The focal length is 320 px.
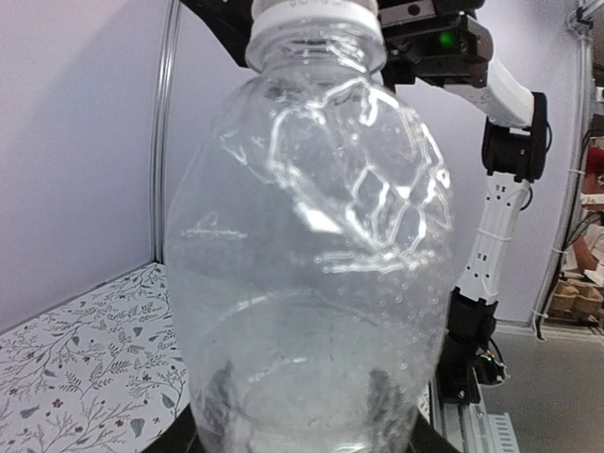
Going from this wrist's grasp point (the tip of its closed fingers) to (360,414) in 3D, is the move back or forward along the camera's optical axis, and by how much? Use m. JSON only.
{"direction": "back", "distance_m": 0.043}

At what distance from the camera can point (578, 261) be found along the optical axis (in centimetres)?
81.7

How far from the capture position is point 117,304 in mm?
584

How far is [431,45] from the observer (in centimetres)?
21.2

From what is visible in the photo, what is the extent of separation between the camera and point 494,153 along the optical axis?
402 mm

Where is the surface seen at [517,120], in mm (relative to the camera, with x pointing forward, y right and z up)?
(333, 280, 131)

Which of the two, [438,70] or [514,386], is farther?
[514,386]

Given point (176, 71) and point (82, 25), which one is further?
point (176, 71)

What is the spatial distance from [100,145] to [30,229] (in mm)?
249

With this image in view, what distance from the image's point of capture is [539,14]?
1.565ft

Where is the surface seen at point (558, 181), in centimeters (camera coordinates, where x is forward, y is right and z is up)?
(54.8, 57.3, 9.0)

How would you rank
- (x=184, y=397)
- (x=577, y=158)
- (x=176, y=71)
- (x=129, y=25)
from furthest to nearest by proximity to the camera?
(x=176, y=71) > (x=129, y=25) > (x=577, y=158) > (x=184, y=397)

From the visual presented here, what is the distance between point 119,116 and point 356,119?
77.6 centimetres

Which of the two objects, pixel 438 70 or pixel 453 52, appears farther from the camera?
pixel 438 70

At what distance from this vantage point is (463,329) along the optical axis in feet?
1.42

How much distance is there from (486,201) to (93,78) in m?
0.79

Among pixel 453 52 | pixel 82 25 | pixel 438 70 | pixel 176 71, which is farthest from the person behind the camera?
pixel 176 71

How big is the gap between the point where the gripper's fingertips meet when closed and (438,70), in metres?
0.26

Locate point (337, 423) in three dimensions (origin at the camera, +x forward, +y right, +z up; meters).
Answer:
(0.050, 0.007, -0.036)

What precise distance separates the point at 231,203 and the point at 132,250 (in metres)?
0.85

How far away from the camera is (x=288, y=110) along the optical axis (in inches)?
2.46

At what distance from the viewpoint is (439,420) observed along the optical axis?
1.202ft

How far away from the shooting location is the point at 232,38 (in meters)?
0.13

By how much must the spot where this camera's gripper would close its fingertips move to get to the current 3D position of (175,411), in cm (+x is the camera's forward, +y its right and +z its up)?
(25.8, -16.3, -19.7)

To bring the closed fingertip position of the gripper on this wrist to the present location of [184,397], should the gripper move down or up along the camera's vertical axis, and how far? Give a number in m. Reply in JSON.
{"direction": "down", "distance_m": 0.190}

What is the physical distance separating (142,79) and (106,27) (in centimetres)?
17.9

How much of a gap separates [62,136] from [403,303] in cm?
70.3
